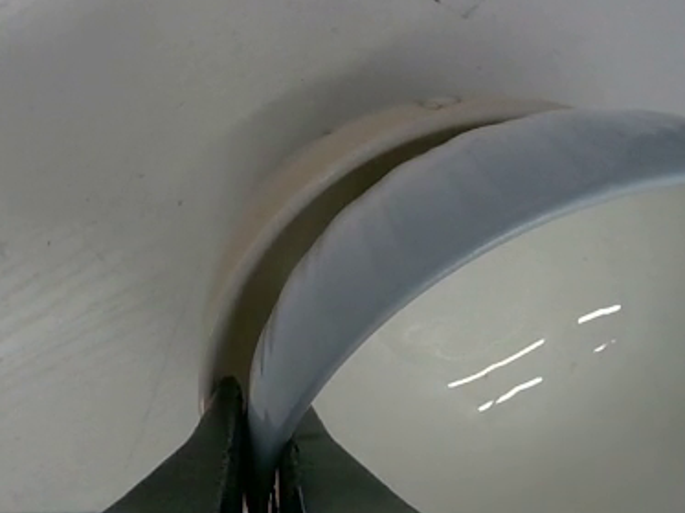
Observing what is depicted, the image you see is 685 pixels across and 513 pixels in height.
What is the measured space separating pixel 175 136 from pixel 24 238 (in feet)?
0.152

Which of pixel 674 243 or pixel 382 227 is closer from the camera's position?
pixel 382 227

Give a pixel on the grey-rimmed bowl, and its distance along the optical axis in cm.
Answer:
[550,335], 17.9 cm

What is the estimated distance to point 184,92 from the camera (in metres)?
0.177

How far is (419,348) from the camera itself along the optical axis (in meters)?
0.176

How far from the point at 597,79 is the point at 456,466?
4.55 inches

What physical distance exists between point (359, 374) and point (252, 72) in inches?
3.09

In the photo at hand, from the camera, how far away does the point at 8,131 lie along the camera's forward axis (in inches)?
6.57

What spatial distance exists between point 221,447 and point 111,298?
3.95 inches

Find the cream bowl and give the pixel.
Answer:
[303, 199]

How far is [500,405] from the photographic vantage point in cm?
18.1

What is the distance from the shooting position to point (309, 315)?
11.1cm

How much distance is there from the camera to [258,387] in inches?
4.70

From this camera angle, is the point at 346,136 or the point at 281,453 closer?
the point at 281,453

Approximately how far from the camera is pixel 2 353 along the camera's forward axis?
0.614 feet

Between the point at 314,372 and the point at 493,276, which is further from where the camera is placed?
the point at 493,276

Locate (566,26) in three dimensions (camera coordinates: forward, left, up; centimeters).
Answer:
(20.3, -6.0, 6.2)

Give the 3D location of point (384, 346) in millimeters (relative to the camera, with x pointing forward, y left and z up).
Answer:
(171, -10, -21)

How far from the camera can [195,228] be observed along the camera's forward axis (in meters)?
0.192
